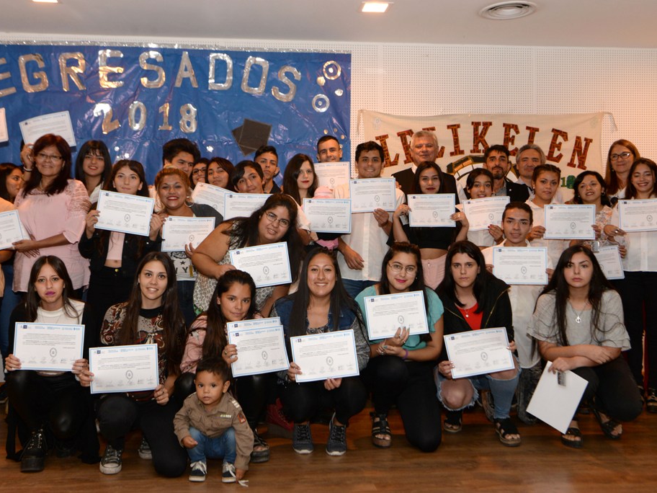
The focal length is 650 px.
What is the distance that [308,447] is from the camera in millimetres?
3870

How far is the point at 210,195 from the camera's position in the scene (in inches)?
192

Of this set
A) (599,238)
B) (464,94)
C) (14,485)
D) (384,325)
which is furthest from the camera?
(464,94)

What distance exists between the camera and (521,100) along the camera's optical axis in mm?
6712

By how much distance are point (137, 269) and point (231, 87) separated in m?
3.07

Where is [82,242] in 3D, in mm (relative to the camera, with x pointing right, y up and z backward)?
(-1694, 27, -4435)

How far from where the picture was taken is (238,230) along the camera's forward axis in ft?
14.2

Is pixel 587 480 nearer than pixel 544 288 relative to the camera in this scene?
Yes

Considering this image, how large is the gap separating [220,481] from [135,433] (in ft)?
3.82

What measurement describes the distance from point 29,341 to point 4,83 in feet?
11.8

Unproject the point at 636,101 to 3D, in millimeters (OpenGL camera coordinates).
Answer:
(3218, 1509, -6821)

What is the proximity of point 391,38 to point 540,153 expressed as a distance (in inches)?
73.6

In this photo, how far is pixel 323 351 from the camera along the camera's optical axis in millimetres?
3734

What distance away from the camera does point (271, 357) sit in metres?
3.70

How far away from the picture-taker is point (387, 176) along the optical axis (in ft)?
21.8

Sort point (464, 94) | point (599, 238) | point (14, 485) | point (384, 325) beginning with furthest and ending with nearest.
point (464, 94)
point (599, 238)
point (384, 325)
point (14, 485)

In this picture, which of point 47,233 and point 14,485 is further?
point 47,233

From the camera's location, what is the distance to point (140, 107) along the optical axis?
20.6 ft

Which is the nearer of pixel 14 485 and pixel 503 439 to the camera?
pixel 14 485

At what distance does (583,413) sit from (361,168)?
2.50m

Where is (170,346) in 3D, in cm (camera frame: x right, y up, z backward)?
(-92, -58, -375)

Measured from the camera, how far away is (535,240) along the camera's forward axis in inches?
202

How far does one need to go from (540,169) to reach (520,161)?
27.5 inches
